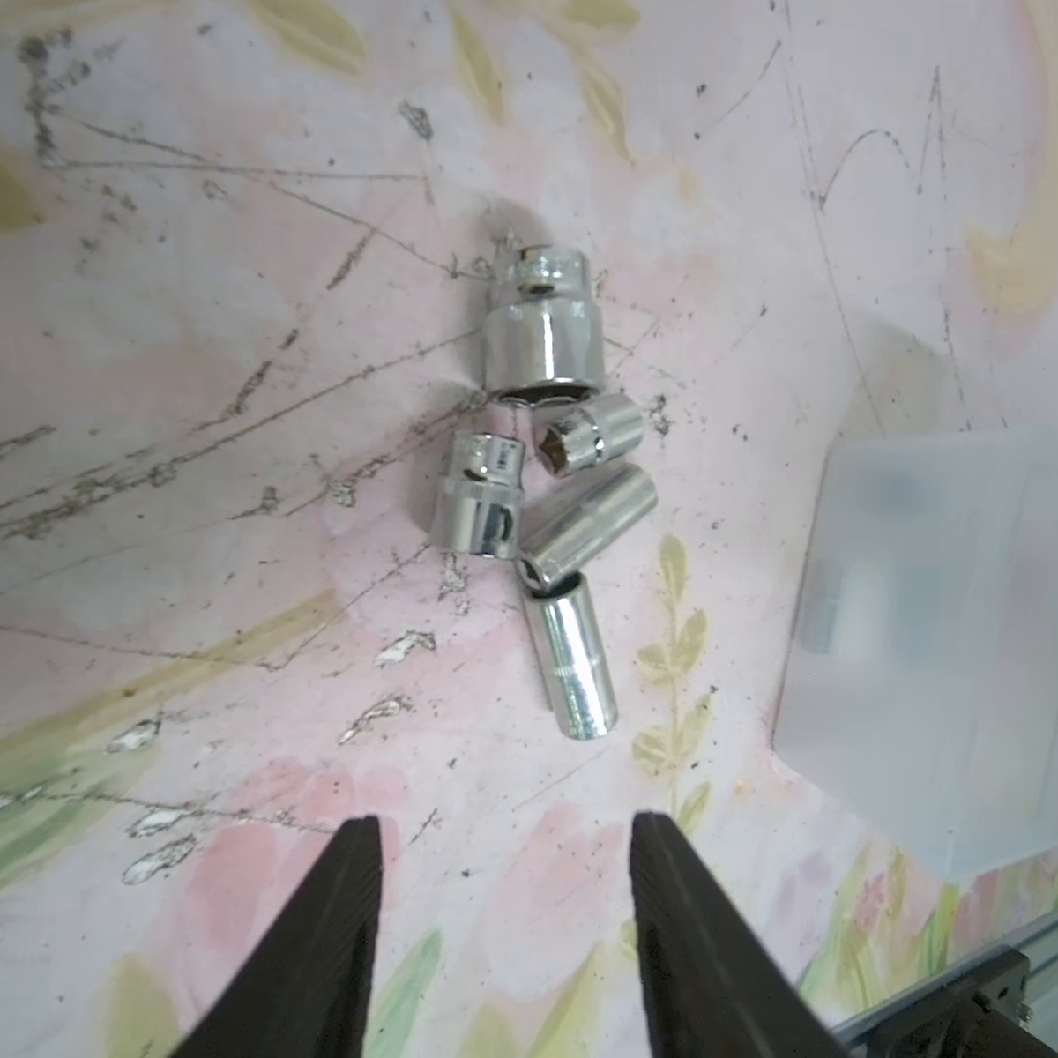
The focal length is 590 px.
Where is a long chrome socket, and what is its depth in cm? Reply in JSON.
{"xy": [619, 497], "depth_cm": 18.2}
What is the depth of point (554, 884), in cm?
20.5
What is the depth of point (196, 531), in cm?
13.7
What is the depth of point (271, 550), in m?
0.145
